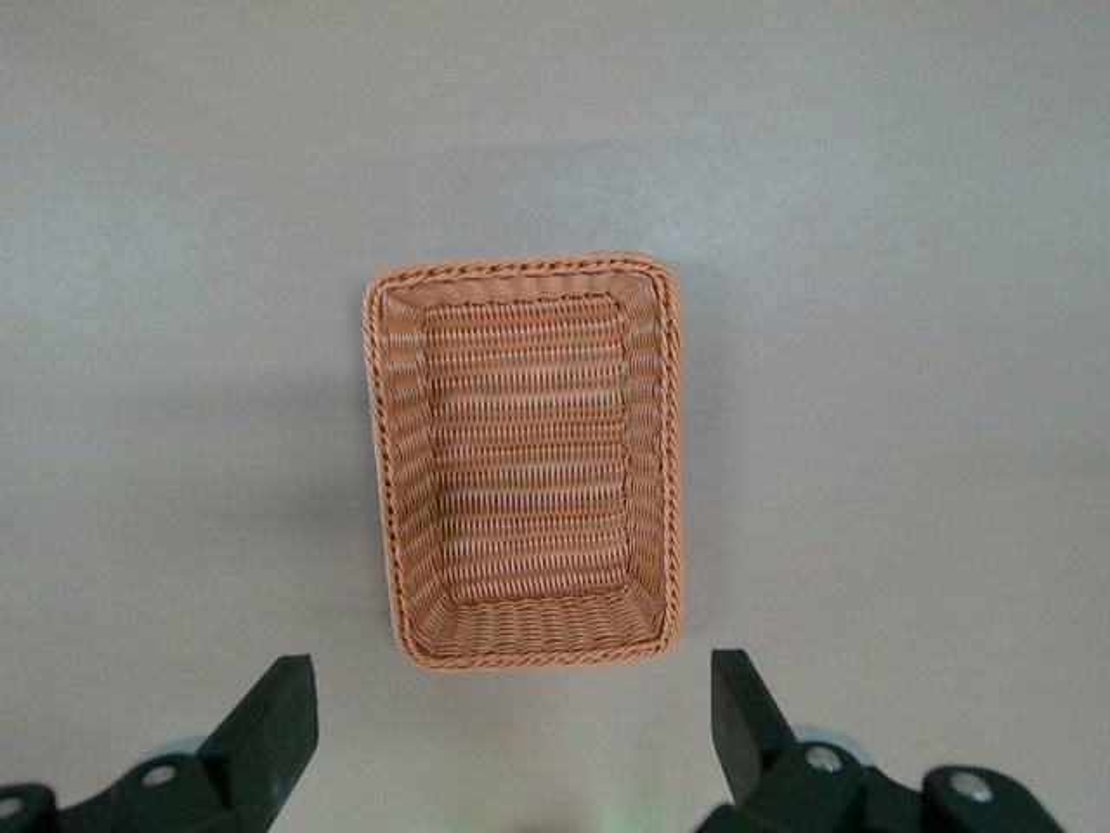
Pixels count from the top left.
Question: Quick check: width of the basket? Measure in inches. No need to be exact. Return JSON.
Answer: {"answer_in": 9}

Question: In the real world, how long is the basket? Measure in inches. No need to be exact. Return JSON.
Answer: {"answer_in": 13}

